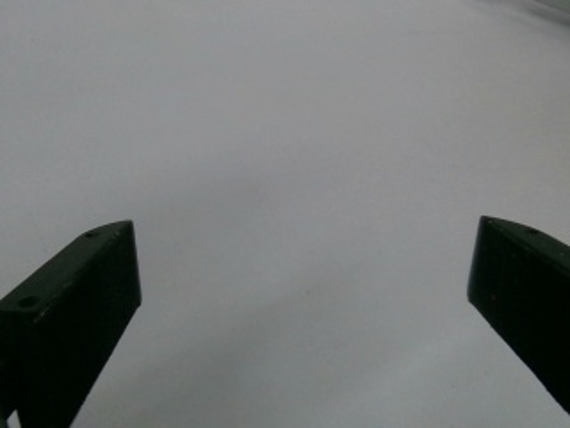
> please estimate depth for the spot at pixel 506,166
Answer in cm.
22.9 cm
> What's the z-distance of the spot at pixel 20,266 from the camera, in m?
0.148 m
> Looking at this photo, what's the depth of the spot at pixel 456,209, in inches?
8.0 in
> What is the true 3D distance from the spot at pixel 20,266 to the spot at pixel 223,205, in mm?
88 mm
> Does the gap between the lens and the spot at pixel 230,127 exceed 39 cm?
no
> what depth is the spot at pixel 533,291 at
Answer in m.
0.076 m
